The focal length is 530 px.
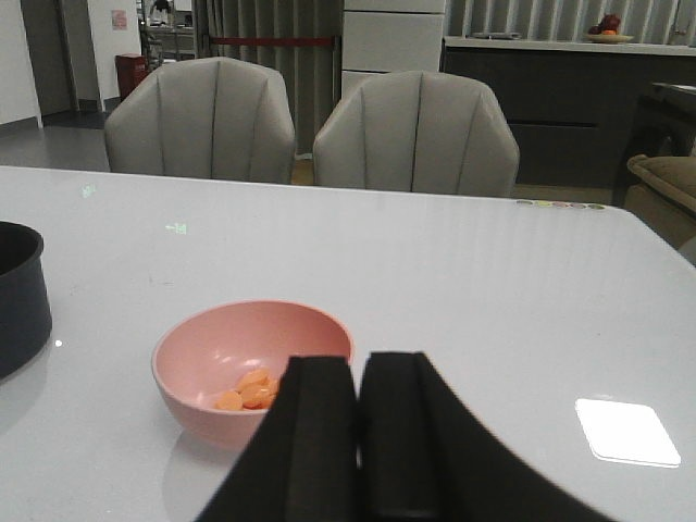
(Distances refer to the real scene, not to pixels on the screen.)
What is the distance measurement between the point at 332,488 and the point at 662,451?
391mm

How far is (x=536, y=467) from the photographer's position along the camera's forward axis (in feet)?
1.180

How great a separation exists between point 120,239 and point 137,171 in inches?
29.50

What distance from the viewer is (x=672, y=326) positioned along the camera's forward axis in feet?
1.768

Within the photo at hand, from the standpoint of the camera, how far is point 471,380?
44.4 centimetres

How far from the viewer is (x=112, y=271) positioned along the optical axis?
60.3 cm

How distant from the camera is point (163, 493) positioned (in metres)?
0.328

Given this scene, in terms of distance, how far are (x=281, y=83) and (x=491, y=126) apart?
547mm

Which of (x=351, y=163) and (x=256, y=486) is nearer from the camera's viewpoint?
(x=256, y=486)

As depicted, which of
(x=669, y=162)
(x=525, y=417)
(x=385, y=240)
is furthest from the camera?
(x=669, y=162)

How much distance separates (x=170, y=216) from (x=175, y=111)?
73.0cm

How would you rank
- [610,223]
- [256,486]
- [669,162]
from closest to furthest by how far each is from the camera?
[256,486] → [610,223] → [669,162]

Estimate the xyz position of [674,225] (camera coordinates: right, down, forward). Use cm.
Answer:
(84.6, -5.9, 138.6)

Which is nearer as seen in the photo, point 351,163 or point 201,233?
point 201,233

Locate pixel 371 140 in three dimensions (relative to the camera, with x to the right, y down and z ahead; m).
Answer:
(0.066, -0.269, 1.338)

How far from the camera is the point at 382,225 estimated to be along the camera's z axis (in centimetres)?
77.1

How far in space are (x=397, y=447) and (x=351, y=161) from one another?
4.096ft

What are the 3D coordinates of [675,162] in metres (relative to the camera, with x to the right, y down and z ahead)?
(0.925, -0.241, 1.511)

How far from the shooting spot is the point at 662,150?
70.34 inches

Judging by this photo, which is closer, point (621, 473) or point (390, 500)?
point (390, 500)

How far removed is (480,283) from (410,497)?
554 mm

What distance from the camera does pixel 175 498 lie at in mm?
325

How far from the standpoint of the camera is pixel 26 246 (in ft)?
1.567
